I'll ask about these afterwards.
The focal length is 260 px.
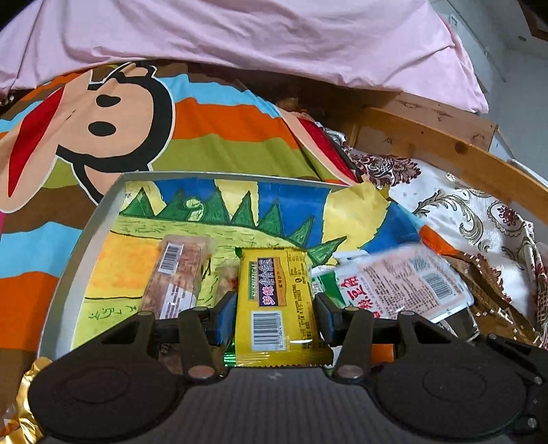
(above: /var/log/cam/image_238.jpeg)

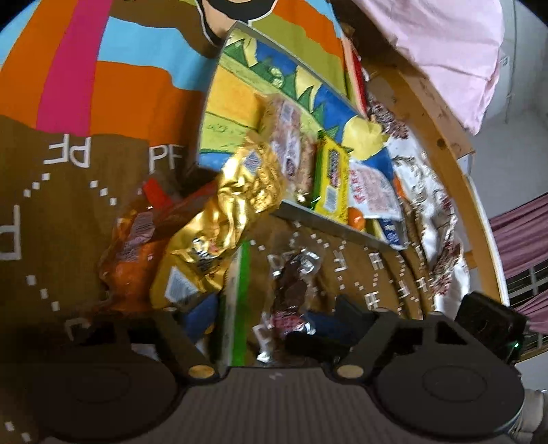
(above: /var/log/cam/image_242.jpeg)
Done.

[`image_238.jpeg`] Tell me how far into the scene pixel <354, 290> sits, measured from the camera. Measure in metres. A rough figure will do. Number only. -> 0.21
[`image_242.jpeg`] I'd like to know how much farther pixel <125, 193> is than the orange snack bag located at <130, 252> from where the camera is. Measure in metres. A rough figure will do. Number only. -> 0.02
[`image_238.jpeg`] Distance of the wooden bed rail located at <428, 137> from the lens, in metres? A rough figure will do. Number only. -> 0.45
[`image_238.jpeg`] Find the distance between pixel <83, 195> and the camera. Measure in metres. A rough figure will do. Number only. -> 0.24
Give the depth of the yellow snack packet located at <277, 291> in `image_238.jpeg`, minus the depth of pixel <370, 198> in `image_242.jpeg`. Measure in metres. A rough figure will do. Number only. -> -0.20
